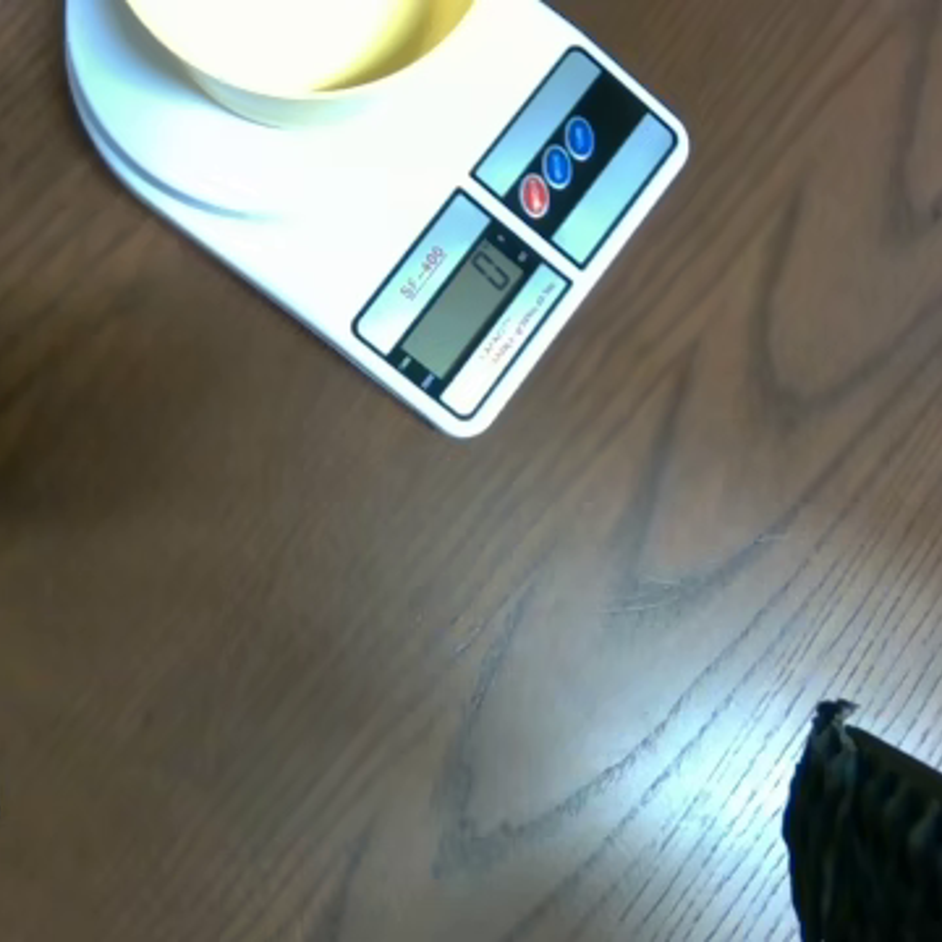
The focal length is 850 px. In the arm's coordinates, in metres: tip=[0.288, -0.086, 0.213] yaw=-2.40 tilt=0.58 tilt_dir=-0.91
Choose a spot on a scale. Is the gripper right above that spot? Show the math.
Scale: at (425, 221)
Spot straight below the gripper: (358, 636)
Offset right in the picture ≈ 0.021 m
Offset up in the picture ≈ 0.149 m
Picture right, in the arm's axes = (cos(yaw), sin(yaw)) = (cos(-2.40), sin(-2.40)) = (-0.737, -0.675)
Picture up, in the arm's axes = (-sin(yaw), cos(yaw)) = (0.675, -0.737)
Move = offset right × picture right + offset up × picture up = 0.021 × (-0.737, -0.675) + 0.149 × (0.675, -0.737) = (0.085, -0.124) m
Goal = tip + move = (0.288, -0.086) + (0.085, -0.124) = (0.373, -0.210) m
Distance to move = √(0.085² + (-0.124)²) = 0.150 m
Lined up (within 0.02 m)? 0.150 ≥ 0.02, so no
